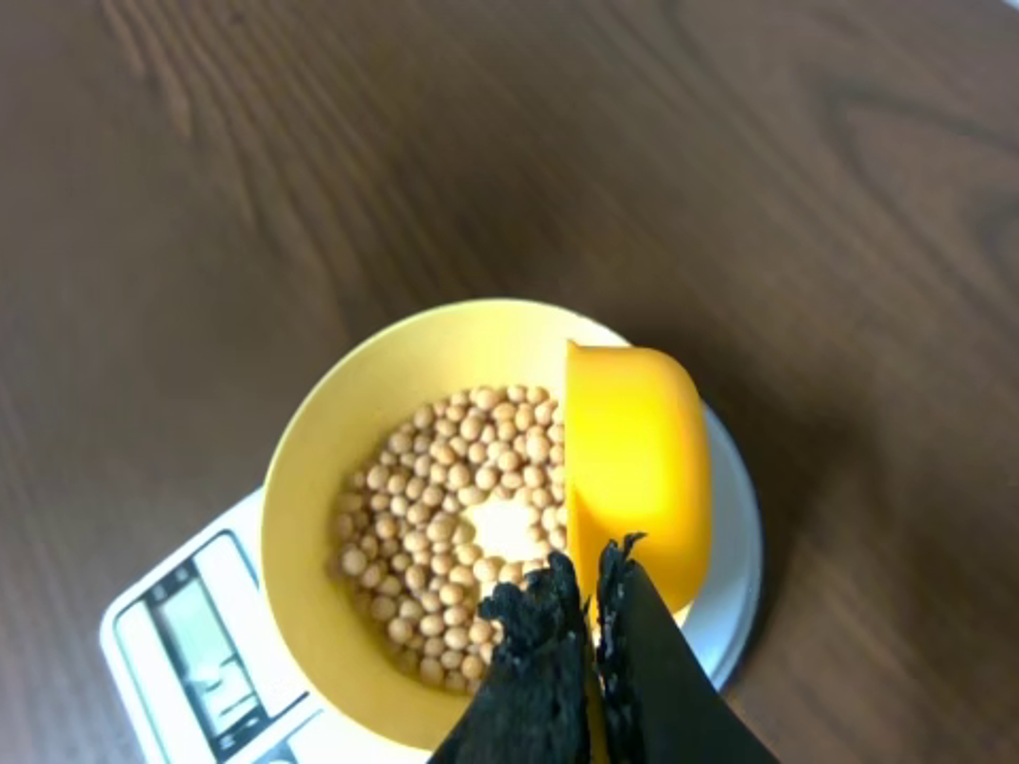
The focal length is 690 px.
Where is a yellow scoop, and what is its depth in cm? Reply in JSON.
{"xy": [640, 476], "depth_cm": 13.0}
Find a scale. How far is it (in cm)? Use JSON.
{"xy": [219, 703], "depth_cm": 22.9}
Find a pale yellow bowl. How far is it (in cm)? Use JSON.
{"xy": [487, 340], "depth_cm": 21.0}
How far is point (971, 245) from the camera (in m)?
0.285
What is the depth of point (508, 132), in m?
0.332
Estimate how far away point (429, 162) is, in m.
0.330
